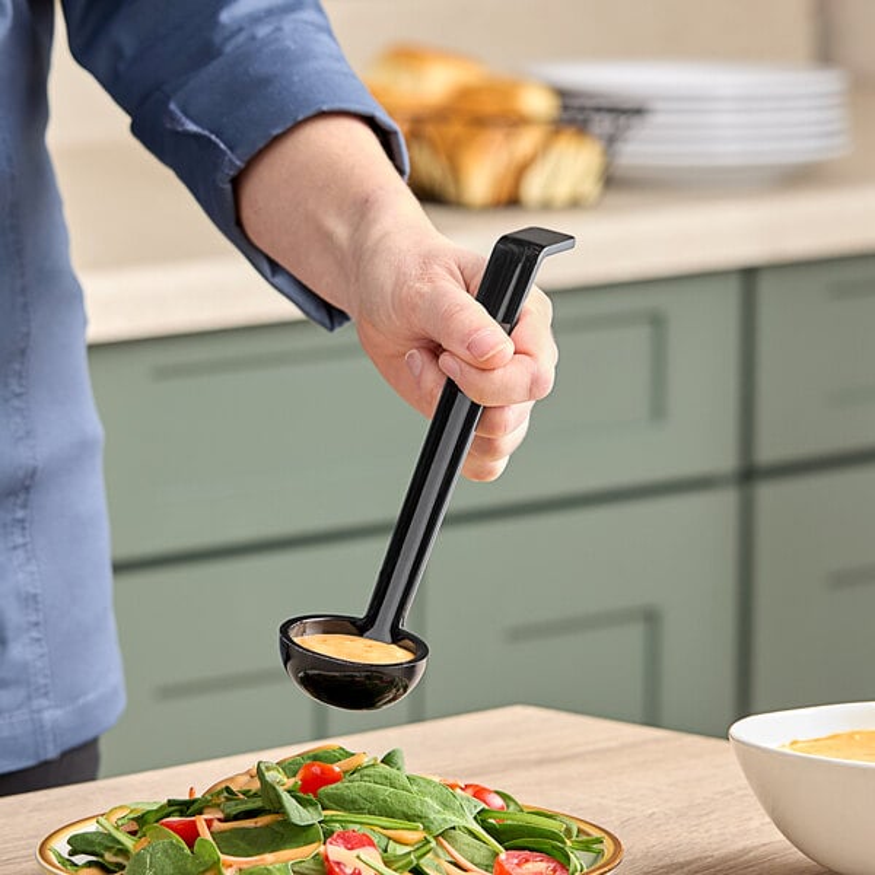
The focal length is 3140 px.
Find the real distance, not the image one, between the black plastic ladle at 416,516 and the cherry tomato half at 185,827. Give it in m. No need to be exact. 0.2
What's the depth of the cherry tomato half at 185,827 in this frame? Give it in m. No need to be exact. 1.4
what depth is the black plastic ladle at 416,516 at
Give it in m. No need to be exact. 1.4
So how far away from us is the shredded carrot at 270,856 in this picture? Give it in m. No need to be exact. 1.3
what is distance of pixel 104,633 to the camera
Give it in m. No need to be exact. 1.7
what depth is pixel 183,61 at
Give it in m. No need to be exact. 1.6
